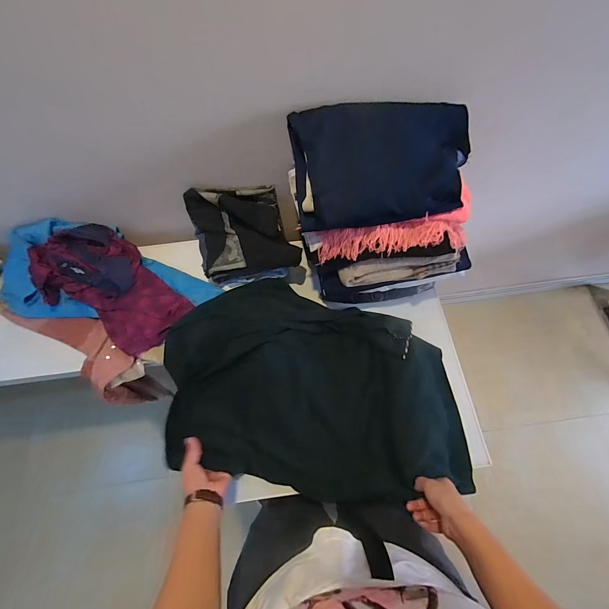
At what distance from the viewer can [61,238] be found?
0.67m

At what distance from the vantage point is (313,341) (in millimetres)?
710

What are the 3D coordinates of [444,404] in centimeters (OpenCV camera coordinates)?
(31.0, 22.2, 68.3)

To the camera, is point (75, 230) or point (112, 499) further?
point (112, 499)

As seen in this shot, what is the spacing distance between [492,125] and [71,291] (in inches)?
74.35

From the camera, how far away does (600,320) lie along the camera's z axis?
5.031 feet

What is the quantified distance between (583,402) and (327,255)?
1.45 m

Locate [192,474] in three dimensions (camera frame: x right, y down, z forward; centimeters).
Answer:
(-19.7, 30.0, 54.3)

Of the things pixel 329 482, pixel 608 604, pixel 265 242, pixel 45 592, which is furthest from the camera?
pixel 45 592

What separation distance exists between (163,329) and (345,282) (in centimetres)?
41.2

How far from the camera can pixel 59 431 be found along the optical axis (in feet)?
4.83

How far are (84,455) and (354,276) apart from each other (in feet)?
5.45

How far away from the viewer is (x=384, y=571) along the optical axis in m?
0.37

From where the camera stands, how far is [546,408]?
4.357ft

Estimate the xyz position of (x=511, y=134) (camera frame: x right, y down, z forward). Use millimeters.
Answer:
(1015, -834, 1510)

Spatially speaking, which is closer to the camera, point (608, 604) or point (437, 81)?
point (608, 604)

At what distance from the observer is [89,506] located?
4.838 ft

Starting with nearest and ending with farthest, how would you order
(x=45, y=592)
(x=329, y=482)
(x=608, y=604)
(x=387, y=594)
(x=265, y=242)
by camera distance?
(x=387, y=594) < (x=329, y=482) < (x=265, y=242) < (x=608, y=604) < (x=45, y=592)

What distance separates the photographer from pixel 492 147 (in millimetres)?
1568

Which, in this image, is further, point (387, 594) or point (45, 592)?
point (45, 592)

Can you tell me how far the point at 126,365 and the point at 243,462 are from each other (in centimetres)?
33.4

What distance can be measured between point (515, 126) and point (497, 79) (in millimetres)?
229

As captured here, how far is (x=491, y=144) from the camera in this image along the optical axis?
1.57 meters
